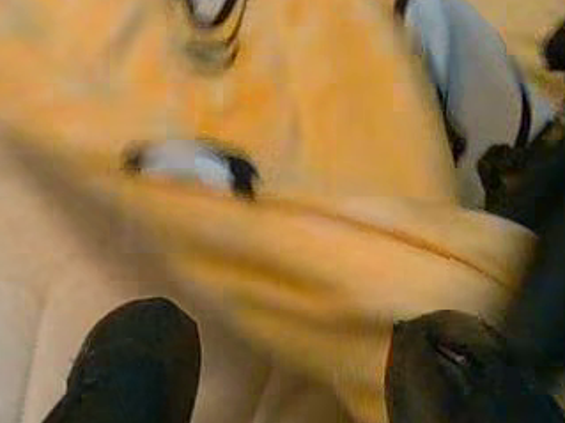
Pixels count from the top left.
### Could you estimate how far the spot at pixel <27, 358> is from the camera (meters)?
Approx. 0.308 m.

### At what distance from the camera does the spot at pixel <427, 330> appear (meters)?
Approx. 0.091 m.

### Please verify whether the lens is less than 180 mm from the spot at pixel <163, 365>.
Yes.

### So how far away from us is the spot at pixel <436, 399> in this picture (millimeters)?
Approx. 82 mm.

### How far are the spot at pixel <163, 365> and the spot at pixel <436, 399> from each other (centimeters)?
Approx. 3.1 cm.

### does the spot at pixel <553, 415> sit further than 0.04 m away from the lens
Yes.

